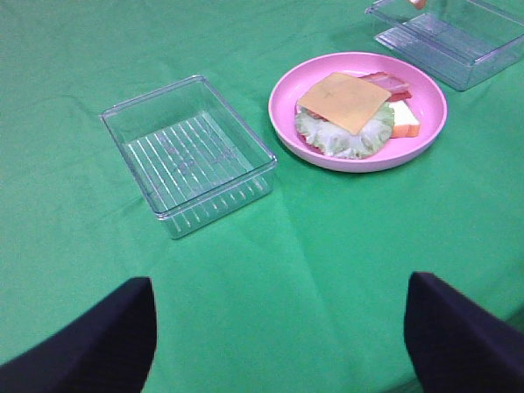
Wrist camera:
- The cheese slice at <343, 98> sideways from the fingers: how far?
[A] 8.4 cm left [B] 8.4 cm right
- B
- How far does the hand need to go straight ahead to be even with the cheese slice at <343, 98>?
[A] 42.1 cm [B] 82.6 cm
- A
